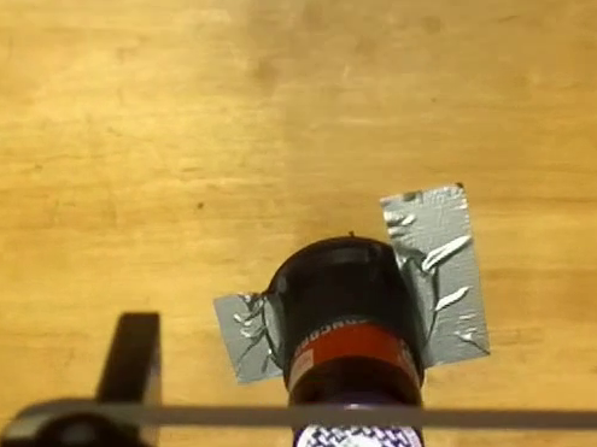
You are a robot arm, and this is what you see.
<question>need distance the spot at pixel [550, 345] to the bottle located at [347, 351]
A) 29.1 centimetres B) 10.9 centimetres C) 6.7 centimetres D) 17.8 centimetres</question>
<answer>D</answer>
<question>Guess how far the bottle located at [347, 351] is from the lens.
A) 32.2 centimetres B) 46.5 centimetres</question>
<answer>B</answer>
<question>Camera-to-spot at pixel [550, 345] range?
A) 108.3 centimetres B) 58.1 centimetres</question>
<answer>B</answer>
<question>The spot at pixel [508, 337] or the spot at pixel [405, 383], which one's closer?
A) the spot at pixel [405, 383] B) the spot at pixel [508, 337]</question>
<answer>A</answer>
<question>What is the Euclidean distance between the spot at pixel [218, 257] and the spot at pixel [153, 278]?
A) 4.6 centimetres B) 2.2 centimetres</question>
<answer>A</answer>
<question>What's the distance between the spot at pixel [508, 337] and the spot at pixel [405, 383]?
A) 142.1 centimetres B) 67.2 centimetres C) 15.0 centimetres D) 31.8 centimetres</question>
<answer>C</answer>
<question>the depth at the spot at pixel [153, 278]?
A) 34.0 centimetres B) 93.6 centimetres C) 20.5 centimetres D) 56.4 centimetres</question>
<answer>D</answer>
